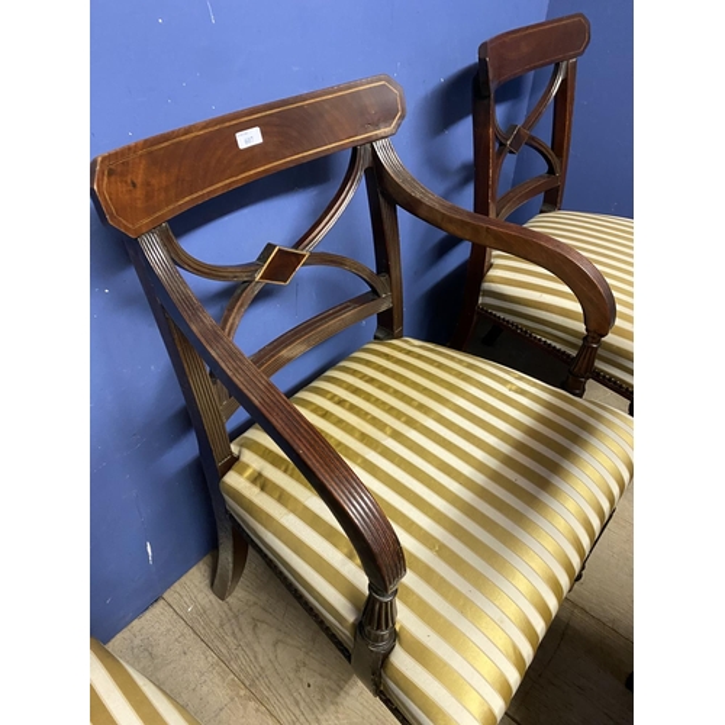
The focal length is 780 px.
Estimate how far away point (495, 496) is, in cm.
109.2
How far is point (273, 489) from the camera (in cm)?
111.9
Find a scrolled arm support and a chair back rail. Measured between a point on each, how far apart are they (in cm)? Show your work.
Scrolled arm support: at (280, 424), depth ≈ 89.4 cm
Chair back rail: at (239, 151), depth ≈ 102.3 cm
Difference across the image ≈ 35.2 cm
Depth difference = 102.3 − 89.4 = 12.9 cm
Straight-line distance = √(difference across the image² + depth difference²) = √(35.2² + 12.9²) = 37.5 cm
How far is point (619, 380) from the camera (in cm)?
141.4
